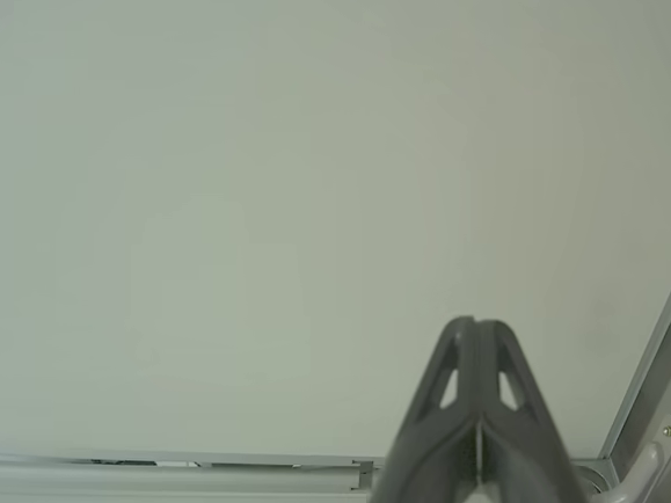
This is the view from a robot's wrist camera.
**Which of the point at (379, 102) or the point at (428, 267) is the shorter distance from the camera?**
point at (379, 102)

**Out of the point at (199, 443) and the point at (125, 6), which is closer in?**
point at (125, 6)

**distance camera the point at (177, 123)
(in m) Number only.**
0.629

**What depth would a depth sensor at the camera report for the point at (344, 78)? (in m) Number only.**
0.587

